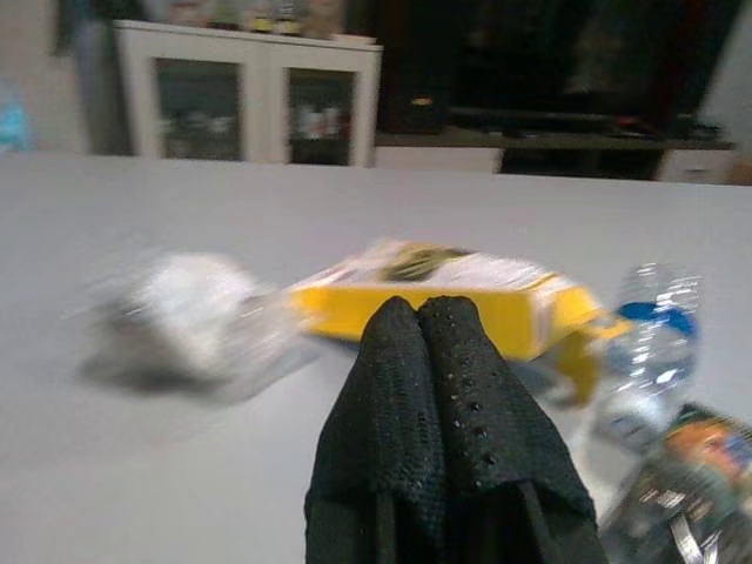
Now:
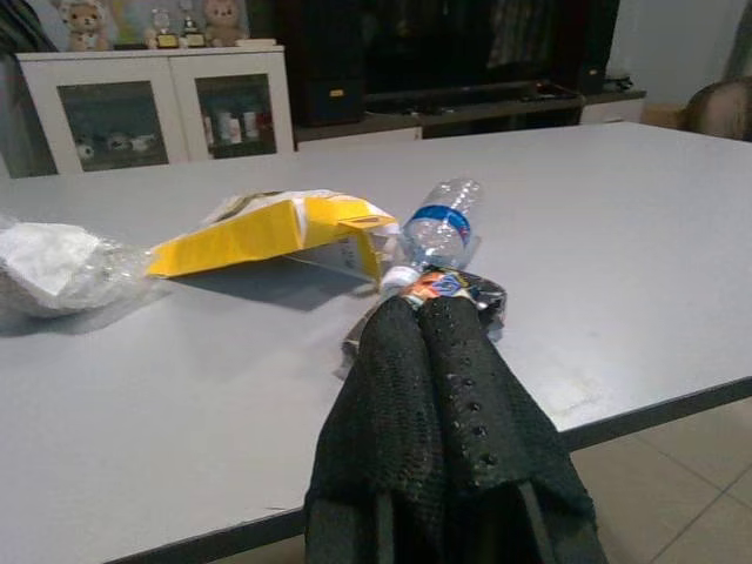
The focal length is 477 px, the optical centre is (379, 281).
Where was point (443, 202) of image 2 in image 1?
[649, 298]
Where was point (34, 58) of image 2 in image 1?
[134, 26]
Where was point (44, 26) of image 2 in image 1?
out of view
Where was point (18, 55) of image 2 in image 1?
[118, 22]
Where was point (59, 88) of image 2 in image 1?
[152, 60]
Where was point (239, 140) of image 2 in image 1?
[317, 135]
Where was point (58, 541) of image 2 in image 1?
out of view
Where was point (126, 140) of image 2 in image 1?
[204, 119]
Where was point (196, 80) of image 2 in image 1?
[287, 69]
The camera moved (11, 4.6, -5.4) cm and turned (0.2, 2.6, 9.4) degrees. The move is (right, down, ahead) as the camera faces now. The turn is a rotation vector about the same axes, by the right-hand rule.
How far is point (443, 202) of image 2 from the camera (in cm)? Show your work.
Match in image 1: (649, 298)
Lens distortion: small
Corrected for the turn = (649, 298) rotated by (-0.2, -2.6, -9.4) degrees = (621, 258)
Shift in x = 621 - 443 = 178 px
Pixels from centre = 621 - 379 = 242 px
Depth = (focal length * move right - pixels from centre * move ahead) / shift = (477 * 11 - 242 * (-5.4)) / 178 = (5247 - (-1306.8)) / 178 = 6553.8 / 178 = 36.8 cm
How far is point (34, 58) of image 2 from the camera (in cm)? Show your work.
Match in image 1: (134, 26)
Lens distortion: small
Corrected for the turn = (134, 26) rotated by (-0.2, -2.6, -9.4) degrees = (67, 68)
Shift in x = 67 - 34 = 33 px
Pixels from centre = 67 - 379 = -312 px
Depth = (focal length * move right - pixels from centre * move ahead) / shift = (477 * 11 - (-312) * (-5.4)) / 33 = (5247 - 1684.8) / 33 = 3562.2 / 33 = 107.9 cm
